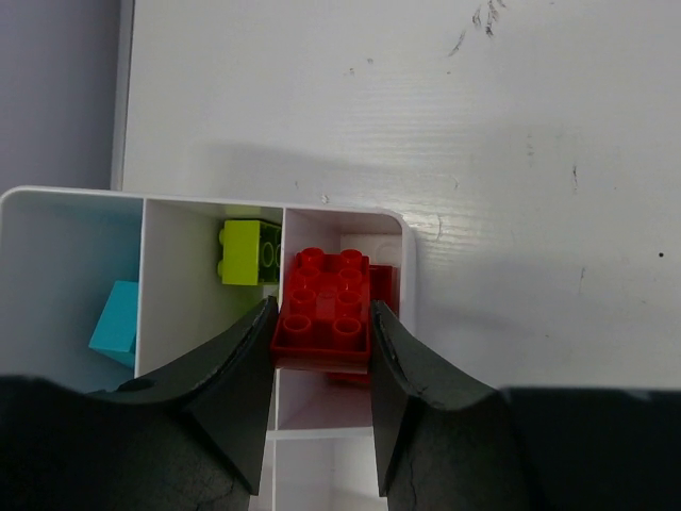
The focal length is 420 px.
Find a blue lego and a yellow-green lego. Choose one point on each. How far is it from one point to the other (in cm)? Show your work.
Blue lego: at (114, 338), depth ≈ 17.7 cm
Yellow-green lego: at (251, 242), depth ≈ 20.2 cm
Gap across the image ≈ 6.8 cm
Depth gap = 20.2 − 17.7 = 2.5 cm
Total distance = √(gap across the image² + depth gap²) = √(6.8² + 2.5²) = 7.2 cm
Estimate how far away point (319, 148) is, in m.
0.27
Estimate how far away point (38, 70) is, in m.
0.29
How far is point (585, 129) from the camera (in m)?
0.23
